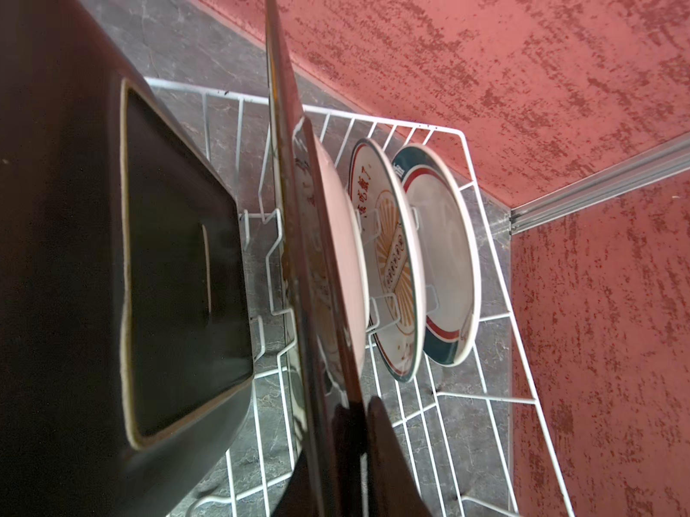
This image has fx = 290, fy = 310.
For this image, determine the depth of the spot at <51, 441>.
Roughly 75 mm from the viewpoint.
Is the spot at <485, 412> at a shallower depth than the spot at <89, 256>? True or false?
False
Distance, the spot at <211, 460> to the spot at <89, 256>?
About 113 mm, straight-line.
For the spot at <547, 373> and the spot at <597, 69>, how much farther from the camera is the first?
Looks like 131 mm.
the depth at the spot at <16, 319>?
Around 74 mm.
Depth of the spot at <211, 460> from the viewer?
Roughly 149 mm.
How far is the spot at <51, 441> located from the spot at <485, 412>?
I get 455 mm.
